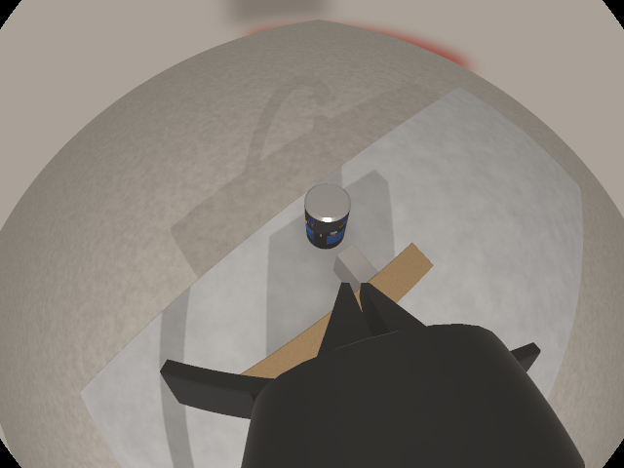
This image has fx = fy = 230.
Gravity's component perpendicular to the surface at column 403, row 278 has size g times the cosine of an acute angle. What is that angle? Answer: about 0°
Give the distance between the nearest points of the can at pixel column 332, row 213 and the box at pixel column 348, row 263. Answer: about 1.3 in
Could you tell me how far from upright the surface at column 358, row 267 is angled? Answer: about 90°
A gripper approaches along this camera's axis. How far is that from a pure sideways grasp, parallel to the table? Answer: about 63°
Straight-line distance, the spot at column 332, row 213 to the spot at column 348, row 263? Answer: about 3.1 in
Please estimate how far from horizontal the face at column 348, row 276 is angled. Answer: about 89°
